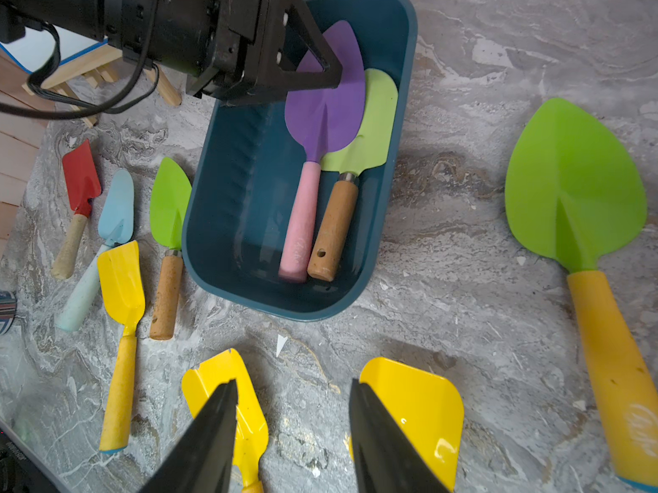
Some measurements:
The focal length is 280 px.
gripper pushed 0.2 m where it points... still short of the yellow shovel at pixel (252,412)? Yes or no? No.
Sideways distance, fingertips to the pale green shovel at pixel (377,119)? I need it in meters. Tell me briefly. Around 0.071 m to the right.
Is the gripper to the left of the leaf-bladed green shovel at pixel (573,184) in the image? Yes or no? Yes.
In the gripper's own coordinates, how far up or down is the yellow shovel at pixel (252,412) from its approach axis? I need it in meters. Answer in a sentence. You'd move 0.149 m down.
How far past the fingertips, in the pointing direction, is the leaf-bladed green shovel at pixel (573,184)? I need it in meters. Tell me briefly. Estimated 0.128 m.
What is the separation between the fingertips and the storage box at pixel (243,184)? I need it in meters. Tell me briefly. Something like 0.232 m.
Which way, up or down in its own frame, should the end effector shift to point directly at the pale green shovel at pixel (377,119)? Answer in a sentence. It's up.
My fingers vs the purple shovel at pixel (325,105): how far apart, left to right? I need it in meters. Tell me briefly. Roughly 0.026 m to the right.
